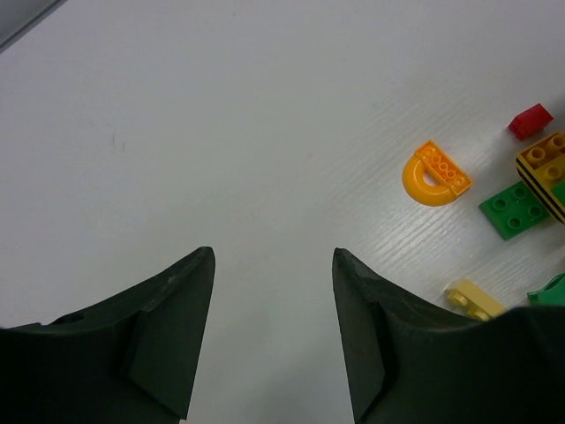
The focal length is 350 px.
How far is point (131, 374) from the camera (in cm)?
7.2
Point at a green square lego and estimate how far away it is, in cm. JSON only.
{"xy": [515, 209], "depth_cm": 24.6}
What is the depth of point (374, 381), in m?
0.078
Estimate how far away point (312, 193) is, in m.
0.292
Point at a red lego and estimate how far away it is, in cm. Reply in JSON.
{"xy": [532, 119], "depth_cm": 25.3}
